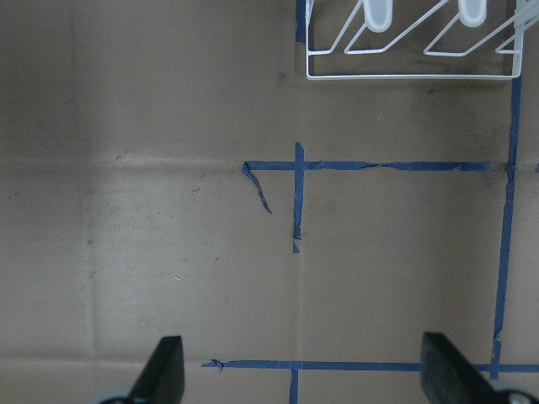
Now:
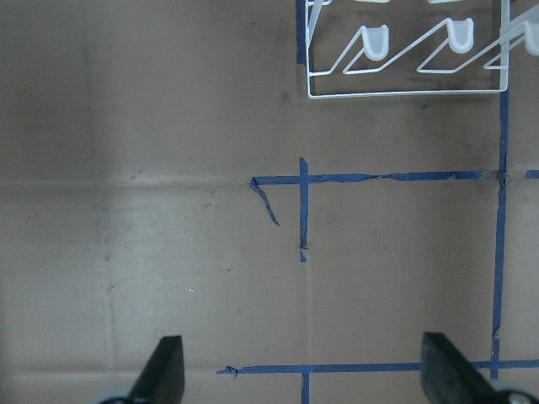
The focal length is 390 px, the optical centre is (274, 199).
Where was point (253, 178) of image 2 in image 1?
[246, 163]
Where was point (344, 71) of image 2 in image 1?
[346, 51]
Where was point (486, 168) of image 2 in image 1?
[494, 160]
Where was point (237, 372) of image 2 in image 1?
[222, 366]
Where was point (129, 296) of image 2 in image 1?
[112, 283]
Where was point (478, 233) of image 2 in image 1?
[483, 229]
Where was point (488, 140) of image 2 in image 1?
[497, 129]
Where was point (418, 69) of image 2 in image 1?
[425, 51]
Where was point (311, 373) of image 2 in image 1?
[300, 369]
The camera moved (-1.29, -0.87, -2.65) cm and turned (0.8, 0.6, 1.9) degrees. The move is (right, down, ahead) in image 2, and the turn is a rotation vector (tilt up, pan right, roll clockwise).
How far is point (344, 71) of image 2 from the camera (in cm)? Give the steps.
Match in image 1: (346, 51)
Lens distortion: small
Without the rotation = (346, 51) rotated by (-0.8, -0.6, -1.9) degrees = (337, 55)
Disparity in y = 55 - 71 = -16 px
Pixels from centre = 55 - 199 = -144 px
Depth = (focal length · move down - pixels from centre · move ahead) / disparity = (390 · (-0.87) - (-144) · (-2.65)) / (-16) = (-339.3 - 381.6) / (-16) = -720.9 / (-16) = 45.1 cm
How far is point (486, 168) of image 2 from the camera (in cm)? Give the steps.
Match in image 1: (494, 160)
Lens distortion: small
Without the rotation = (494, 160) rotated by (-0.8, -0.6, -1.9) degrees = (487, 159)
Disparity in y = 159 - 168 = -9 px, too small to triangulate
Depth by eye ≈ 46.9 cm
